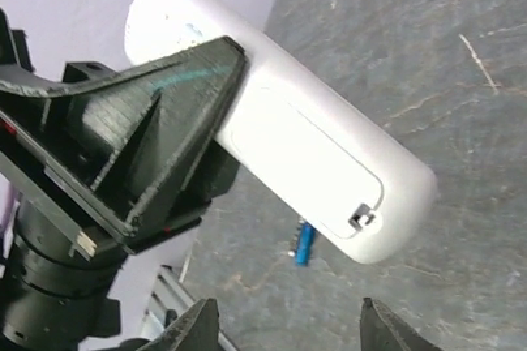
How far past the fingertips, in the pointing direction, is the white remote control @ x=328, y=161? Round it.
0.06 m
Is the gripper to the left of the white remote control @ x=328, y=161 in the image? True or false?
true
